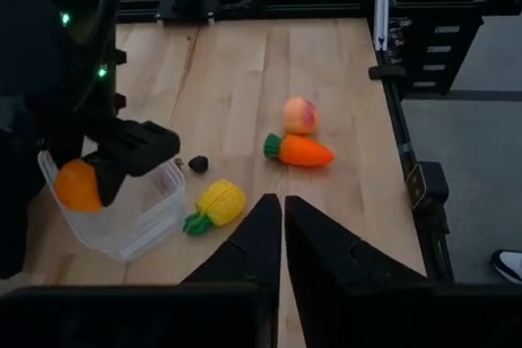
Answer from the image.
Does a 2.5 centimetres opening suffice to grasp the carrot located at (296, 149) across its width? Return a boolean.
Answer:
False
How long is it, the carrot located at (296, 149) (cm)? Round it.
Answer:
End to end, the carrot located at (296, 149) spans about 9 centimetres.
If I'm looking through this camera, how far away is the carrot located at (296, 149) (cm)? Round it.
Answer:
The camera sees the carrot located at (296, 149) at a depth of 48 centimetres.
